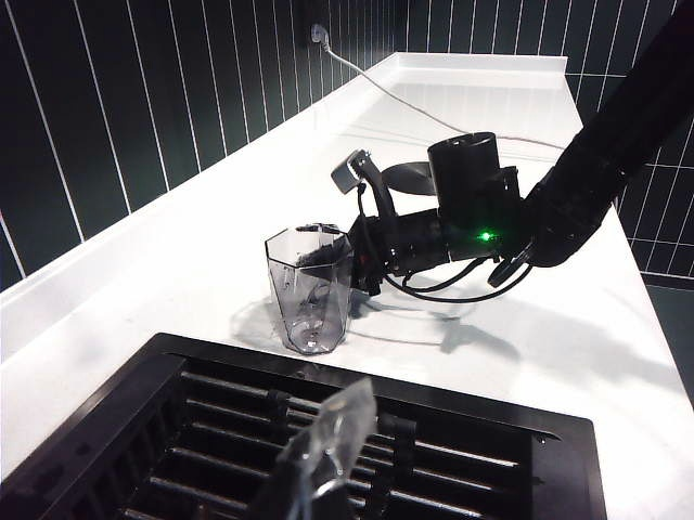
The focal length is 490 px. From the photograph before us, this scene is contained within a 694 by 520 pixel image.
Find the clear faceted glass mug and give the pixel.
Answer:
[310, 288]

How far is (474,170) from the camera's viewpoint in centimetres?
43.8

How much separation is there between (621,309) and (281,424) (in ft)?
1.223

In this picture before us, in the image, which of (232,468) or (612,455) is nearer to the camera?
(612,455)

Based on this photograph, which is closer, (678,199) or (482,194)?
(482,194)

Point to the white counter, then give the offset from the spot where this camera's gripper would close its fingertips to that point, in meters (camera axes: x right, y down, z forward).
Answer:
(564, 325), offset (0.222, 0.028, 0.410)

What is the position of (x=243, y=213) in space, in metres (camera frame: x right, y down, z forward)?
(-0.172, -0.072, 0.748)

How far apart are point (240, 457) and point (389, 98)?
1.223 meters

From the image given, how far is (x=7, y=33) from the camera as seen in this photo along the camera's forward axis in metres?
0.427

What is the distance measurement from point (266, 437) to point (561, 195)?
33.3cm

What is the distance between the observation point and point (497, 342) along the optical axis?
0.482 m

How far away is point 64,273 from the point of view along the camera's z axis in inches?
19.98

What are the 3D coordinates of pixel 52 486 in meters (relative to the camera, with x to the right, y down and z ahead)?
(-0.208, 0.155, 0.337)

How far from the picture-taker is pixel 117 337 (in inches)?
19.35

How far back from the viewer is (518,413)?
0.396 meters

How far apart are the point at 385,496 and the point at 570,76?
5.654 ft

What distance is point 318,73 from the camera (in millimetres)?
1121

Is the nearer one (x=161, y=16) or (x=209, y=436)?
(x=209, y=436)

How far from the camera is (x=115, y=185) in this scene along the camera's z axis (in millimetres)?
576
